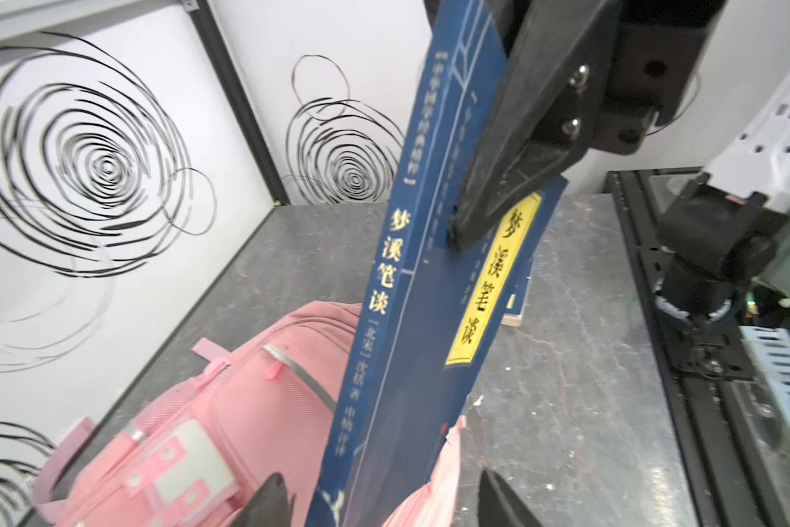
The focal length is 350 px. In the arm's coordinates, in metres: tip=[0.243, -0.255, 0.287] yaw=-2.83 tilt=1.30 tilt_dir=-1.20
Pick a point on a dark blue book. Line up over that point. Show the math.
Dark blue book: pixel (409, 350)
Going straight down, the gripper lands: below the picture
Gap right in the picture ≈ 0.011 m
Gap up in the picture ≈ 0.037 m
Picture right, in the arm's axes = (cos(yaw), sin(yaw)) = (cos(-2.83), sin(-2.83)) = (-0.952, -0.307)
Picture up, in the arm's axes = (-sin(yaw), cos(yaw)) = (0.307, -0.952)
Move = gap right × picture right + gap up × picture up = 0.011 × (-0.952, -0.307) + 0.037 × (0.307, -0.952) = (0.001, -0.039) m
New position = tip + move = (0.243, -0.255) + (0.001, -0.039) = (0.244, -0.294) m
Distance to move = √(0.001² + (-0.039)²) = 0.039 m
Lined up before moving (within 0.02 m)? 0.039 ≥ 0.02, so no
